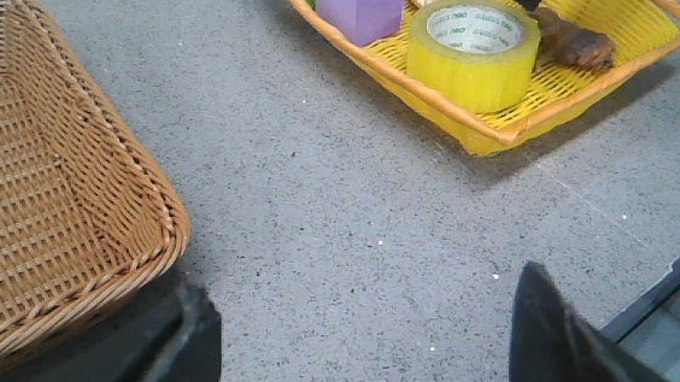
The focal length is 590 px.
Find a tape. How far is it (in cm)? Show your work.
Pixel: (490, 59)
Edge pixels: (411, 37), (532, 68)
Size in the image = √((532 − 411)² + (68 − 37)²) = 125 px
Physical size ≈ 10.3 cm
Distance from the camera = focal length × physical size / size in the image = 590 × 10.3 / 125 = 48.6 cm
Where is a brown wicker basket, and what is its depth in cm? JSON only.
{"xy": [91, 219], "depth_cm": 38.5}
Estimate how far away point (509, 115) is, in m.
0.502
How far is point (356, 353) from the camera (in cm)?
34.6
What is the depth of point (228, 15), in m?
0.602
